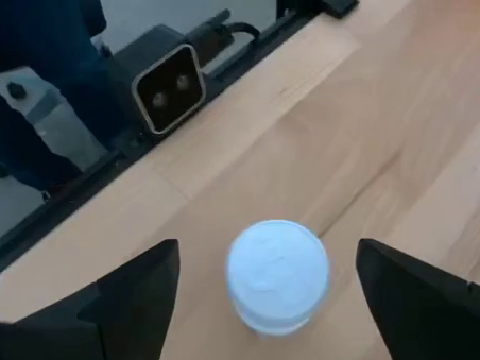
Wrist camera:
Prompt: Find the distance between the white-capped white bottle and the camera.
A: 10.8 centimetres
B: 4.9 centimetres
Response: A

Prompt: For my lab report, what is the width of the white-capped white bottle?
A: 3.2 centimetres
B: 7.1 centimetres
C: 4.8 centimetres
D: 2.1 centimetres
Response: A

